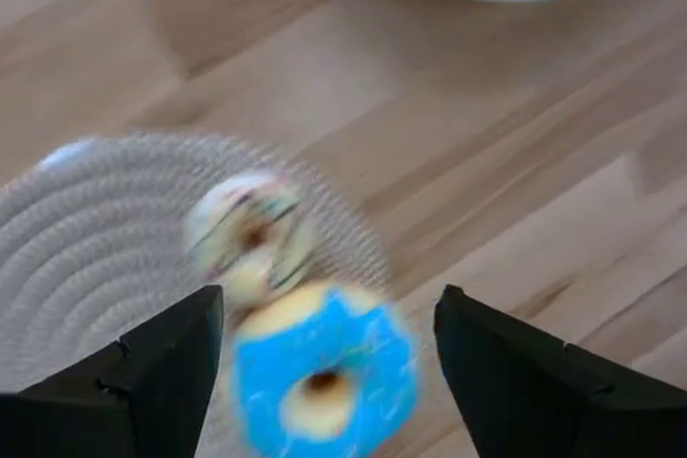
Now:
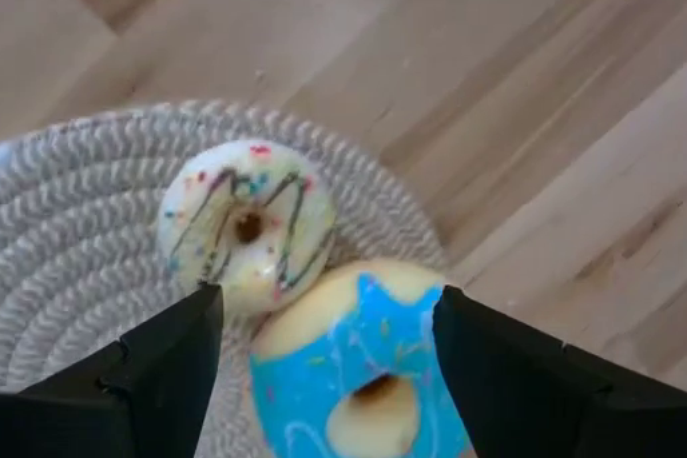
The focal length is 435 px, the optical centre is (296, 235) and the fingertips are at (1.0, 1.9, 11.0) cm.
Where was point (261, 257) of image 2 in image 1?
[259, 262]
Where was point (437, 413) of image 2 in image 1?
[367, 408]
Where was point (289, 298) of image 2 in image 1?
[273, 296]
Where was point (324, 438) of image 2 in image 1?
[276, 413]
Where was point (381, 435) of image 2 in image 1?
[320, 420]
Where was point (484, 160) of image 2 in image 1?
[435, 222]
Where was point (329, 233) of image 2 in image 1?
[309, 254]
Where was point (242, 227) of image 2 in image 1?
[251, 238]
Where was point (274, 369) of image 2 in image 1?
[249, 349]
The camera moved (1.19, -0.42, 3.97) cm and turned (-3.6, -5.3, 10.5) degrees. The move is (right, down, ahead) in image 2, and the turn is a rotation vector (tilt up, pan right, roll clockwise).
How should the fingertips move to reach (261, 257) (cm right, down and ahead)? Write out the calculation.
Same point in image 1: (259, 262)
Lens distortion: small
With the camera's turn undone = (259, 262) rotated by (3.6, 5.3, -10.5) degrees = (302, 237)
Disparity in x = 302 - 261 = 41 px
Pixels from centre = 302 - 296 = 6 px
Depth = (focal length * move right - pixels from centre * move ahead) / disparity = (435 * 1.19 - 6 * 3.97) / 41 = (517.65 - 23.82) / 41 = 493.83 / 41 = 12.0 cm
Right of the camera = (x - centre x) * depth / focal length = (261 - 296) * 12.0 / 435 = -1.0 cm
Down from the camera = (y - centre y) * depth / focal length = (257 - 235) * 12.0 / 435 = 0.6 cm
From the fingertips = (right, down, depth) - fingertips = (-1.0, 0.6, 12.0) - (1.0, 1.9, 11.0) = (-2.0, -1.3, 1.0) cm
Is that point where the fingertips would close? maybe
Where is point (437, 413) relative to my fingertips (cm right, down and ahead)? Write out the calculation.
Same point in image 1: (367, 408)
Lens distortion: small
With the camera's turn undone = (367, 408) rotated by (3.6, 5.3, -10.5) degrees = (435, 361)
Disparity in y = 361 - 413 = -52 px
Pixels from centre = 361 - 235 = 126 px
Depth = (focal length * move down - pixels from centre * move ahead) / disparity = (435 * (-0.42) - 126 * 3.97) / (-52) = (-182.7 - 500.22) / (-52) = -682.92 / (-52) = 13.1 cm
Right of the camera = (x - centre x) * depth / focal length = (437 - 296) * 13.1 / 435 = 4.2 cm
Down from the camera = (y - centre y) * depth / focal length = (413 - 235) * 13.1 / 435 = 5.4 cm
From the fingertips = (right, down, depth) - fingertips = (4.2, 5.4, 13.1) - (1.0, 1.9, 11.0) = (3.2, 3.5, 2.1) cm
Is that point where the fingertips would close? no
